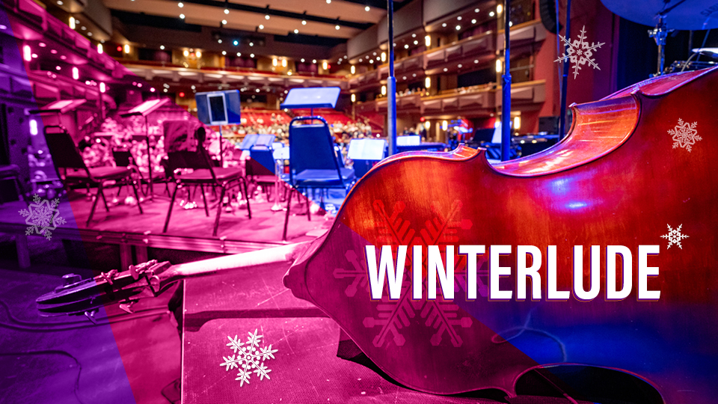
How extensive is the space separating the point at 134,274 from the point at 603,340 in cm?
151

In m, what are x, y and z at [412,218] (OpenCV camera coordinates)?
(0.13, 0.04, 0.79)

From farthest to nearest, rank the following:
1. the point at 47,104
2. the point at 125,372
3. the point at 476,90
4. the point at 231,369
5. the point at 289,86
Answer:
the point at 289,86, the point at 476,90, the point at 47,104, the point at 125,372, the point at 231,369

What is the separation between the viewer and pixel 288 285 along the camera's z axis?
0.86 m

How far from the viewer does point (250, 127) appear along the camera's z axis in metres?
19.9

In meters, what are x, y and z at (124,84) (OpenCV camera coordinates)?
(-11.37, -5.71, 15.62)

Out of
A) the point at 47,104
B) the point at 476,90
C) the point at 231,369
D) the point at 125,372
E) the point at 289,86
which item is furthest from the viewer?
the point at 289,86

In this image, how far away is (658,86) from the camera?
774 mm

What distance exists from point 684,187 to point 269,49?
1078 inches

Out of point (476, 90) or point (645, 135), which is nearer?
point (645, 135)

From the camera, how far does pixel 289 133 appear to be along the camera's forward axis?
7.13ft

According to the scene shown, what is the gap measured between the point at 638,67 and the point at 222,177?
474 centimetres

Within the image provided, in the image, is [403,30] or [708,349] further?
[403,30]

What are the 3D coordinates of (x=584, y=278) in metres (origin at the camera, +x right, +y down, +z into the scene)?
(0.51, 0.17, 0.73)

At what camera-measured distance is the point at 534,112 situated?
12.6m

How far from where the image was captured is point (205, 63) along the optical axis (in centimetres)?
2370

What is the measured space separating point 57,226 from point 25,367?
157 centimetres

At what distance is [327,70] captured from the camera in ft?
89.7

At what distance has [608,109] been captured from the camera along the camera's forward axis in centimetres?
86

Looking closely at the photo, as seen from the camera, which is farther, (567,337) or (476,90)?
(476,90)

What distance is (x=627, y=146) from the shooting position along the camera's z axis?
0.72m

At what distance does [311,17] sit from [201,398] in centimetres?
2301

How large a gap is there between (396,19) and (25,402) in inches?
812
